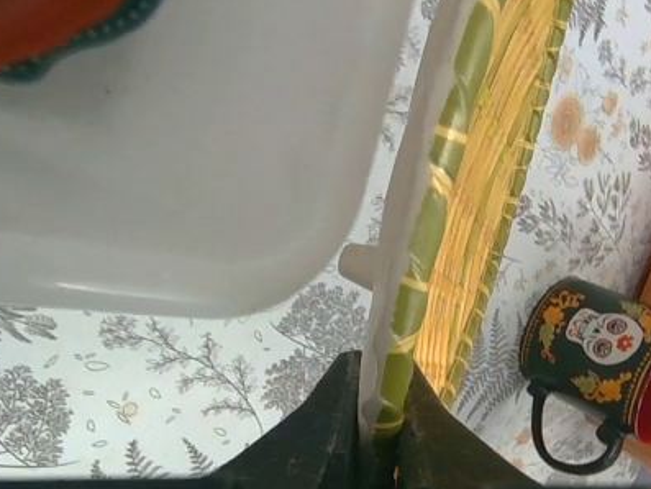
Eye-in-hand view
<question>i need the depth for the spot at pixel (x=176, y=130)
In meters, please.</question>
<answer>0.290</answer>
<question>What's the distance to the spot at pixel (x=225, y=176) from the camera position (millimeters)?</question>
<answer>311</answer>
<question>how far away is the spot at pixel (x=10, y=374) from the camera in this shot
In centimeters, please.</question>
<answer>28.7</answer>
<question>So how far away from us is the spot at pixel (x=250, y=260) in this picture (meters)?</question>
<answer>0.339</answer>
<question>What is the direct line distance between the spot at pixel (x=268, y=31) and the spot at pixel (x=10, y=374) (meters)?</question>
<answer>0.183</answer>
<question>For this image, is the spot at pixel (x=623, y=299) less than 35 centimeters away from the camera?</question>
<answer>Nope</answer>
